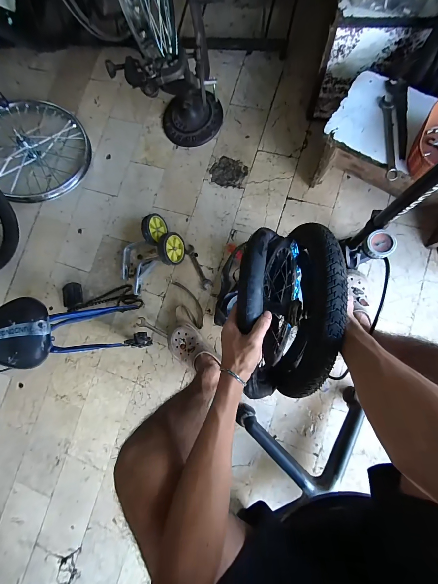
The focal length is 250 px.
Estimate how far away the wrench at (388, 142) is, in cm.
58.3
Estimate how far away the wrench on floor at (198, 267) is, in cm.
85.9
